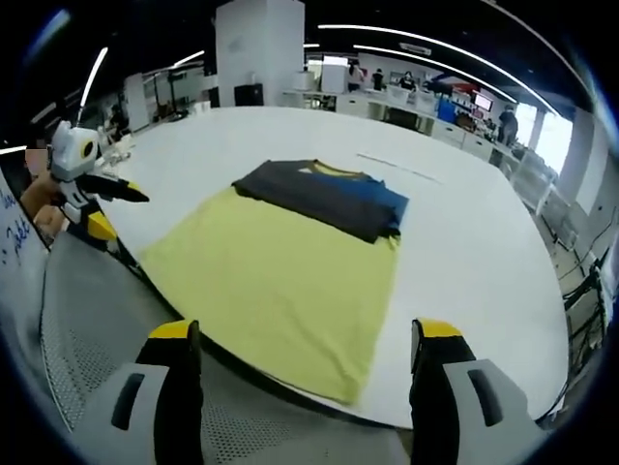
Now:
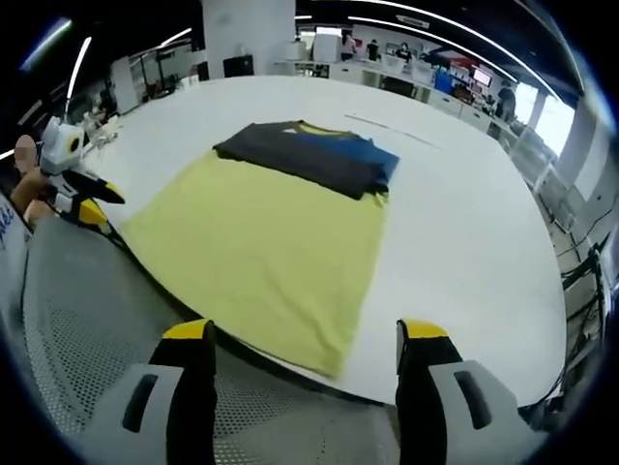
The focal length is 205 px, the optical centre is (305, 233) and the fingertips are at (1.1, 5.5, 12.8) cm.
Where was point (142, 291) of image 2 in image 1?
[160, 319]
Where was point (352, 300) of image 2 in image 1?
[368, 336]
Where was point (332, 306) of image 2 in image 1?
[349, 341]
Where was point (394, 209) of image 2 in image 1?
[404, 250]
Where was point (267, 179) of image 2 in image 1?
[284, 220]
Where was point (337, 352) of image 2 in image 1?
[354, 383]
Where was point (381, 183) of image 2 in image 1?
[393, 227]
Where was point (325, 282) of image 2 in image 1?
[343, 320]
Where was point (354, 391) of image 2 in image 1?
[370, 417]
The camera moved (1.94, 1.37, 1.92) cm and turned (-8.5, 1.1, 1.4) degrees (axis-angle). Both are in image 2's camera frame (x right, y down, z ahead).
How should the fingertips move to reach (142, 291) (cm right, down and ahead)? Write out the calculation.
Same point in image 1: (160, 319)
Lens distortion: too large to triangulate
Estimated depth ~ 19.8 cm
Right of the camera ~ -21.4 cm
Down from the camera ~ 7.5 cm
Offset = (right, down, depth) - fingertips = (-21.4, 7.5, 19.8) - (1.1, 5.5, 12.8) = (-22.5, 2.0, 7.0) cm
Would the fingertips close on that exact spot? no
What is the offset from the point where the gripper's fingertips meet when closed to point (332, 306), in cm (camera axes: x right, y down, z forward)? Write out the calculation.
Same point in image 1: (349, 341)
Lens distortion: too large to triangulate
Estimated depth ~ 18.9 cm
Right of the camera ~ 2.6 cm
Down from the camera ~ 7.1 cm
Offset = (right, down, depth) - fingertips = (2.6, 7.1, 18.9) - (1.1, 5.5, 12.8) = (1.5, 1.6, 6.1) cm
Would the fingertips close on that exact spot? no
